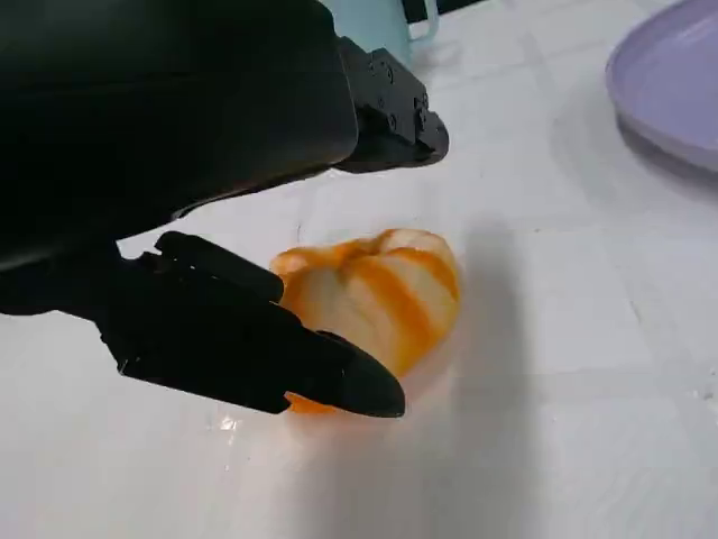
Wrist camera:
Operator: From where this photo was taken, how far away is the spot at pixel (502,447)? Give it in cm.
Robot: 15.9 cm
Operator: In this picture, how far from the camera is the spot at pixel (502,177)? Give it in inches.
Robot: 10.3 in
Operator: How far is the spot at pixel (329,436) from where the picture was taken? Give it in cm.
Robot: 18.9 cm
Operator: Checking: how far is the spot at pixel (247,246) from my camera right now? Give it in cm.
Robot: 31.1 cm
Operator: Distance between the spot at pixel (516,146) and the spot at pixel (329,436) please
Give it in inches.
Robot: 8.1 in
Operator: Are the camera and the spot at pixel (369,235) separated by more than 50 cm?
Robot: No
